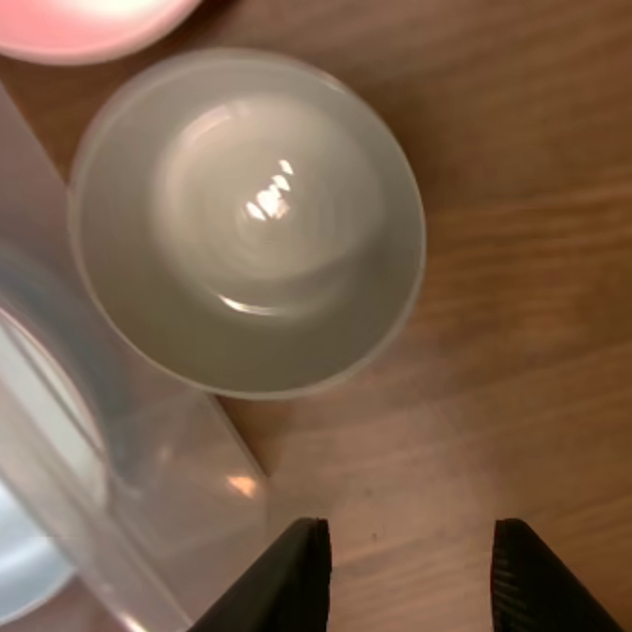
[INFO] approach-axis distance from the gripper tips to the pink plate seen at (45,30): 16 cm.
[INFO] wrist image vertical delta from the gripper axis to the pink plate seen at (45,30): 8 cm up.
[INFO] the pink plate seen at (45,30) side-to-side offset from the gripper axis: 12 cm to the left.
